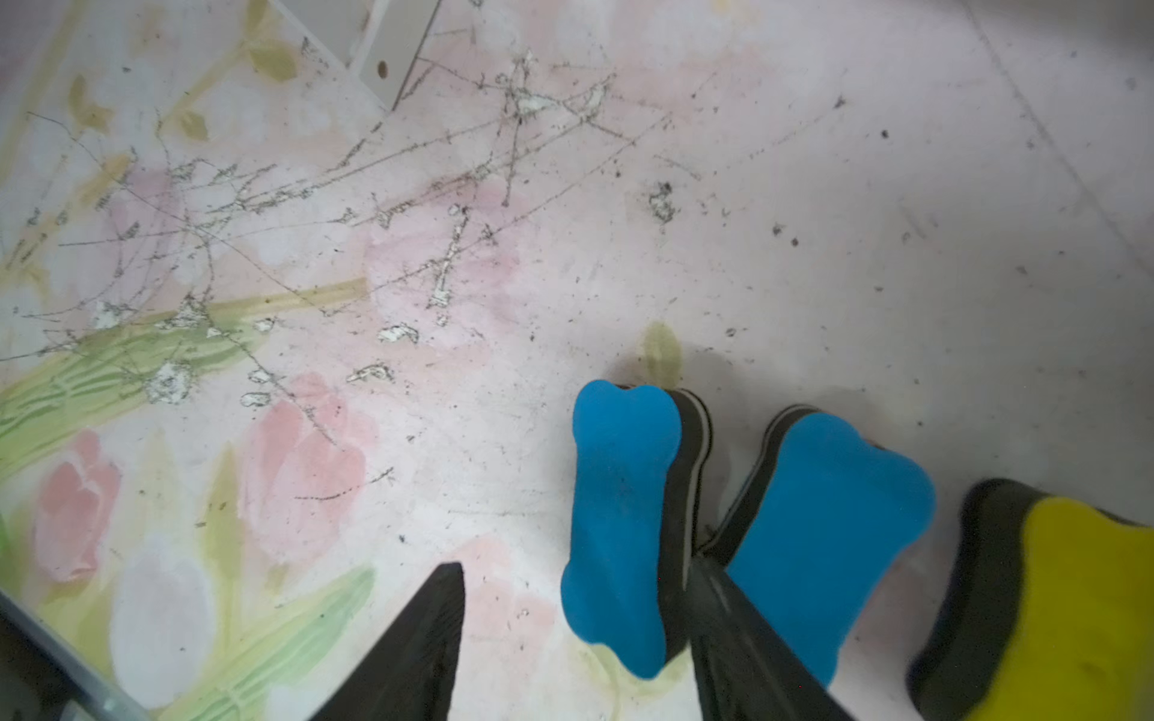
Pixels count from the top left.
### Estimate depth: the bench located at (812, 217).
0.132 meters

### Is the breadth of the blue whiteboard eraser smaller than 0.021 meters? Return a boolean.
False

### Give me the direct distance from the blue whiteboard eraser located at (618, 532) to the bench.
0.111 meters

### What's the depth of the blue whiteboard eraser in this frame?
0.113 meters

